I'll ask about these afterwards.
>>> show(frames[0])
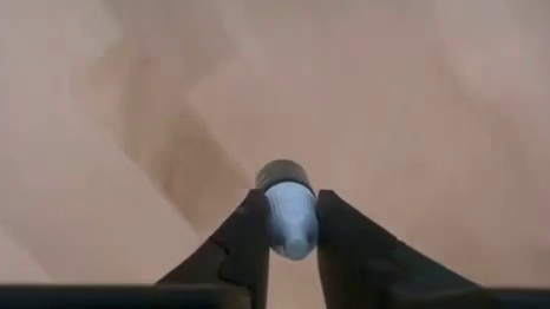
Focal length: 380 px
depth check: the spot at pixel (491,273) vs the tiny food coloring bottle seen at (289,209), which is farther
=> the spot at pixel (491,273)
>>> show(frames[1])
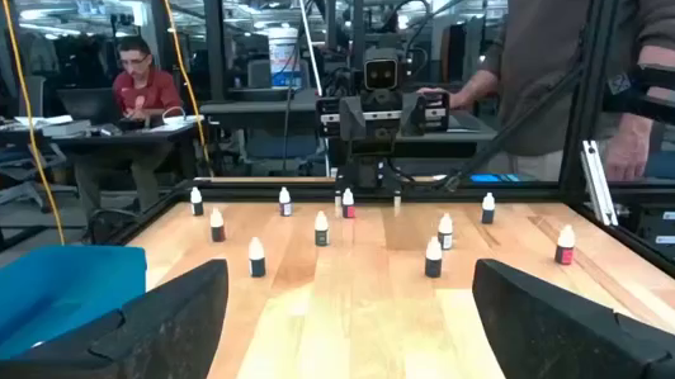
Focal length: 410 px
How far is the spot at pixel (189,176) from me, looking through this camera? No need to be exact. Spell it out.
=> two thousand forty-four millimetres
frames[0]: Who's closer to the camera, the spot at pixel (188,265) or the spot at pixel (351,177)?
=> the spot at pixel (188,265)
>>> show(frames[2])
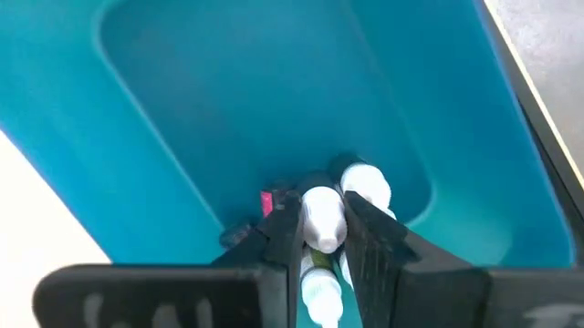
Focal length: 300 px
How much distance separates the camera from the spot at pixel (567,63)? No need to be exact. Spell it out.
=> one hundred forty-five millimetres
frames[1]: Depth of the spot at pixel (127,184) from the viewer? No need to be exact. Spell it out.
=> two thousand four hundred forty-nine millimetres
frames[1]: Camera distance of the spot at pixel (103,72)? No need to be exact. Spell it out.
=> three thousand one hundred eighty-two millimetres
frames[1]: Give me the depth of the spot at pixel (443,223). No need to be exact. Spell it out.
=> five hundred seventy-three millimetres
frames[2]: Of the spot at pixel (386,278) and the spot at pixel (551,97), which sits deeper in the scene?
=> the spot at pixel (551,97)
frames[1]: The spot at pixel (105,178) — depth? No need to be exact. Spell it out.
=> two thousand two hundred sixteen millimetres
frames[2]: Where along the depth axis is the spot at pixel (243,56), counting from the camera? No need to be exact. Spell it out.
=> one hundred thirty-five millimetres
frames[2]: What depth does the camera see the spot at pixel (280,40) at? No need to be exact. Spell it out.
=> one hundred thirty-four millimetres
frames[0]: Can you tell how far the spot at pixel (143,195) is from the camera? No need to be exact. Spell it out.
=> two hundred thirty millimetres
